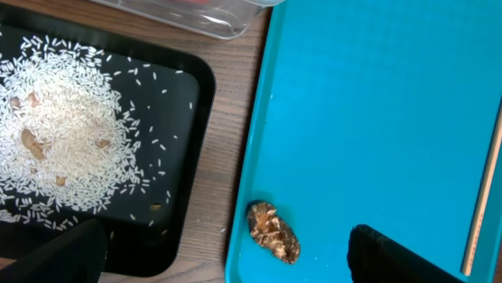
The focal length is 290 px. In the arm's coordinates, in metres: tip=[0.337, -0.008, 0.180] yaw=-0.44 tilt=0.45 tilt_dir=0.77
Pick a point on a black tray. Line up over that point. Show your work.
Black tray: pixel (142, 249)
Spot straight below the gripper: (195, 161)
Error right in the picture ≈ -0.048 m
Error up in the picture ≈ -0.083 m
Picture right, in the arm's axes = (cos(yaw), sin(yaw)) = (cos(-0.44), sin(-0.44)) = (0.905, -0.426)
Picture up, in the arm's axes = (-sin(yaw), cos(yaw)) = (0.426, 0.905)
Move = error right × picture right + error up × picture up = -0.048 × (0.905, -0.426) + (-0.083) × (0.426, 0.905) = (-0.079, -0.055) m
New position = tip + move = (0.337, -0.008) + (-0.079, -0.055) = (0.258, -0.063) m
Distance to move = √((-0.079)² + (-0.055)²) = 0.096 m
Lined up to begin with (within 0.02 m)? 0.096 ≥ 0.02, so no
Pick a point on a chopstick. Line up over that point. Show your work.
Chopstick: pixel (489, 167)
Spot straight below the gripper: (195, 161)
Error right in the picture ≈ 0.332 m
Error up in the picture ≈ -0.012 m
Picture right, in the arm's axes = (cos(yaw), sin(yaw)) = (cos(-0.44), sin(-0.44)) = (0.905, -0.426)
Picture up, in the arm's axes = (-sin(yaw), cos(yaw)) = (0.426, 0.905)
Move = error right × picture right + error up × picture up = 0.332 × (0.905, -0.426) + (-0.012) × (0.426, 0.905) = (0.295, -0.152) m
New position = tip + move = (0.337, -0.008) + (0.295, -0.152) = (0.632, -0.160) m
Distance to move = √(0.295² + (-0.152)²) = 0.332 m
Lined up to begin with (within 0.02 m)? 0.332 ≥ 0.02, so no
